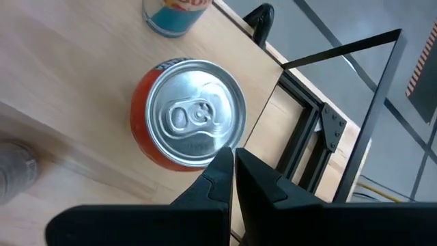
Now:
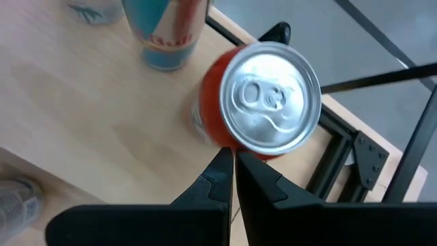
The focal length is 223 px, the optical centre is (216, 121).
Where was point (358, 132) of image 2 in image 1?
[324, 104]
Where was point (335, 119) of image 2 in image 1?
[306, 92]
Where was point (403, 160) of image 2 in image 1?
[374, 97]
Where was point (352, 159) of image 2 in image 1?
[320, 126]
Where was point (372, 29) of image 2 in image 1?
[324, 28]
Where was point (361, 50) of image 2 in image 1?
[315, 46]
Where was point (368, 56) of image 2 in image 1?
[320, 52]
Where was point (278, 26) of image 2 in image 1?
[262, 7]
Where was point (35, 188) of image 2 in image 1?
[31, 152]
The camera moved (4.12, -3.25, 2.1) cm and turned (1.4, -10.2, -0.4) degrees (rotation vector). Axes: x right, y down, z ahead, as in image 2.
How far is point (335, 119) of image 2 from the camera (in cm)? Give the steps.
In image 1: (306, 92)
Lens distortion: small
With the camera's turn undone = (306, 92) rotated by (-1.4, 10.2, 0.4) degrees = (356, 96)
Shift in y = 96 − 119 = -23 px
Pixels from centre = 96 − 121 = -25 px
Depth = (focal length × move down − pixels from centre × move ahead) ÷ shift = (223 × (-3.25) − (-25) × 2.1) ÷ (-23) = (-724.75 − (-52.5)) ÷ (-23) = -672.25 ÷ (-23) = 29.2 cm
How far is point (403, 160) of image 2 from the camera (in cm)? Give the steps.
In image 1: (374, 97)
Lens distortion: small
With the camera's turn undone = (374, 97) rotated by (-1.4, 10.2, 0.4) degrees = (443, 100)
Shift in y = 100 − 160 = -60 px
Pixels from centre = 100 − 121 = -21 px
Depth = (focal length × move down − pixels from centre × move ahead) ÷ shift = (223 × (-3.25) − (-21) × 2.1) ÷ (-60) = (-724.75 − (-44.1)) ÷ (-60) = -680.65 ÷ (-60) = 11.3 cm
